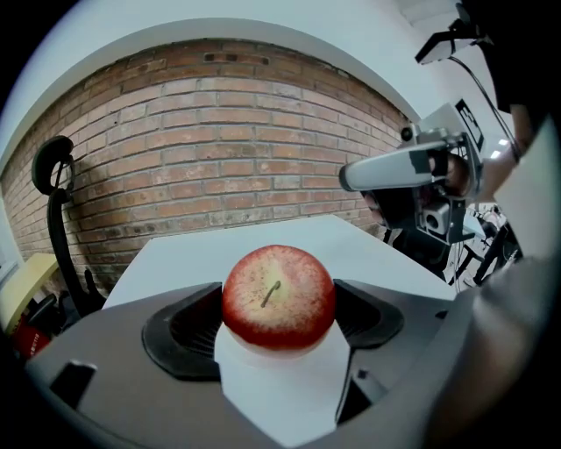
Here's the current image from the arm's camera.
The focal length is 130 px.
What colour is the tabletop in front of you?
The tabletop is white.
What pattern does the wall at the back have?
It has rows of reddish-brown bricks separated by lighter mortar lines.
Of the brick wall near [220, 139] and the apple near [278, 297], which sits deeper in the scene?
brick wall
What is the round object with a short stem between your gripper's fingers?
A red apple.
